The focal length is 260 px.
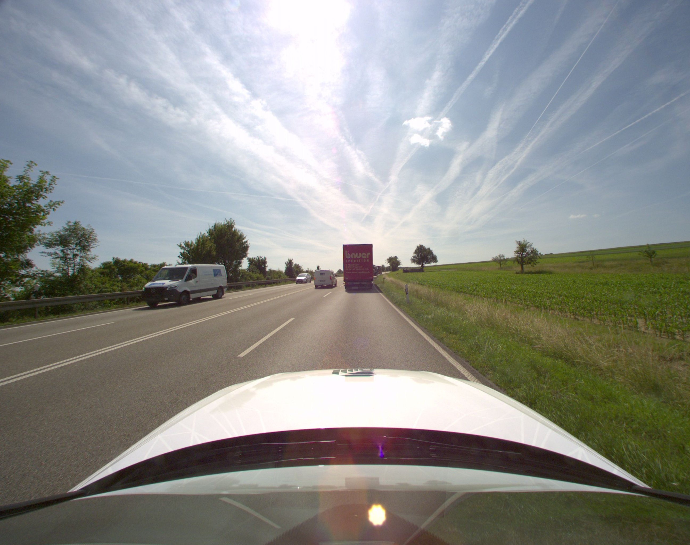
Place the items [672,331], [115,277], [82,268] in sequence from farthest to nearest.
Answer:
[115,277] → [82,268] → [672,331]

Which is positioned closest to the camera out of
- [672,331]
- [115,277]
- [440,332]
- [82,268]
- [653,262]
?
[440,332]

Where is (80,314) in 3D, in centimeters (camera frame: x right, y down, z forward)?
(-1177, 189, 1130)

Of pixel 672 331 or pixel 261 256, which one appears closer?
pixel 672 331

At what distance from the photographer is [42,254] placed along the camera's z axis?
1340cm

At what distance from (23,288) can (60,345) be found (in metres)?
12.3

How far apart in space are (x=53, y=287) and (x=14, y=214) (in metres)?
4.35

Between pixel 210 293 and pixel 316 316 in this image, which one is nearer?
pixel 316 316

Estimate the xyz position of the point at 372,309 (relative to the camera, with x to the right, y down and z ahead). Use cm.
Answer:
(92, 156, 1056)

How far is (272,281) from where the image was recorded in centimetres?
3612

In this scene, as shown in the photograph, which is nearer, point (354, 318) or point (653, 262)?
point (354, 318)

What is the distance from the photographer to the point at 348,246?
21.7m

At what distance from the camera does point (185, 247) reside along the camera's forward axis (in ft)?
82.7

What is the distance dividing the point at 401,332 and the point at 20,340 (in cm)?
999

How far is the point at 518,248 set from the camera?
161ft

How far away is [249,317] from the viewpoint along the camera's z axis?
9355mm

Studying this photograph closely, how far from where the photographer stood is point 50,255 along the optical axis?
13.5 meters

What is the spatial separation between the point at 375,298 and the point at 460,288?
46.9 feet

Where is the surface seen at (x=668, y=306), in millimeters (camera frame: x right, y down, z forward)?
(12897, 1430, 10435)

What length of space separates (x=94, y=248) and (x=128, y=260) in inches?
163

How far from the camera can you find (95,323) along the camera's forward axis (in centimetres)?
908

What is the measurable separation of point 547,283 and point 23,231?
3772 cm

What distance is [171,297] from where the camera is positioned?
14428 millimetres
